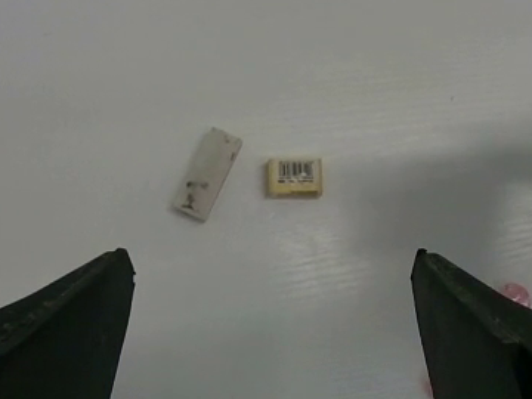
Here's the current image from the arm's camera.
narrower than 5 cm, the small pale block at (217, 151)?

Yep

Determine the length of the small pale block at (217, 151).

Around 5 cm

